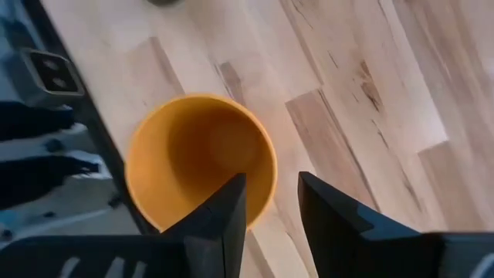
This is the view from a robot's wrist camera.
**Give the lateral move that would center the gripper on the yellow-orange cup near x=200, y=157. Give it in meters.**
0.062 m to the left

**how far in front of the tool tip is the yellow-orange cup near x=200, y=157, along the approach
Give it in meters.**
About 0.133 m

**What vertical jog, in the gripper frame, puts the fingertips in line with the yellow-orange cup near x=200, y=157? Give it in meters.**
0.049 m down

